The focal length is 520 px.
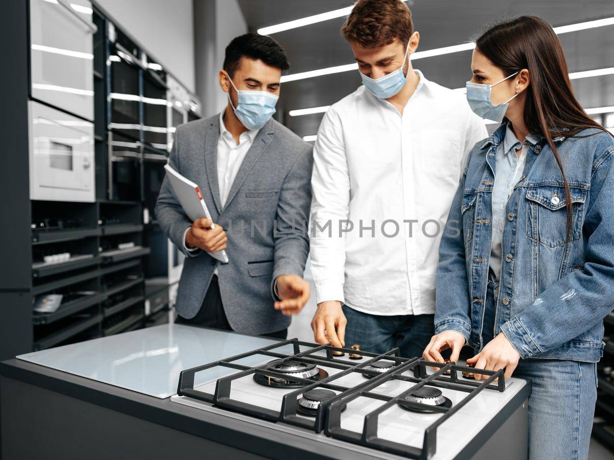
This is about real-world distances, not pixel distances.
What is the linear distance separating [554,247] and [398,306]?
511 mm

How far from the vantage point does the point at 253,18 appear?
280 inches

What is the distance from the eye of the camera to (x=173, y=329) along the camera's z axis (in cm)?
158

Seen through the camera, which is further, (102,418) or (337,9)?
(337,9)

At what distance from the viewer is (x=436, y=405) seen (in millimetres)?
813

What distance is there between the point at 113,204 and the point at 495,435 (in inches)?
103

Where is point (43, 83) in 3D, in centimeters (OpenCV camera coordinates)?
(-100, -56, 207)

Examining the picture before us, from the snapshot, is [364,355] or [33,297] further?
[33,297]

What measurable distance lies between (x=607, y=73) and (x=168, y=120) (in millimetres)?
6193

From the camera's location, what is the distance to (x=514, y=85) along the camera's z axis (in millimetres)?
1192

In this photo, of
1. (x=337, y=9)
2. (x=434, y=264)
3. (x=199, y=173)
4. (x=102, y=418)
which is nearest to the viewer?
(x=102, y=418)

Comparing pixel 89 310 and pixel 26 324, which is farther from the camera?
pixel 89 310

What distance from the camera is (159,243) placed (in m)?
3.74

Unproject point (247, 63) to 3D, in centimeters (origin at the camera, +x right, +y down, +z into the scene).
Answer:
(-20, -57, 178)

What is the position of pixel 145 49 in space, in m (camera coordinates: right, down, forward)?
(-1.01, -1.13, 3.35)

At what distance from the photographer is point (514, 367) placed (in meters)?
0.99

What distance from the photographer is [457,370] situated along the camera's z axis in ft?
3.54

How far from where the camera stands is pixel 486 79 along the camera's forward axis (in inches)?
48.3

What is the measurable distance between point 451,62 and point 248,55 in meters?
7.05

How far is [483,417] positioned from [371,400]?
0.19 metres

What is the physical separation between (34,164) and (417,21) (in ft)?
19.2

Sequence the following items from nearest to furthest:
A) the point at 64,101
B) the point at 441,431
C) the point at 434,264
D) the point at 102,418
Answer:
the point at 441,431 → the point at 102,418 → the point at 434,264 → the point at 64,101

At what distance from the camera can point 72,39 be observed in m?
2.32
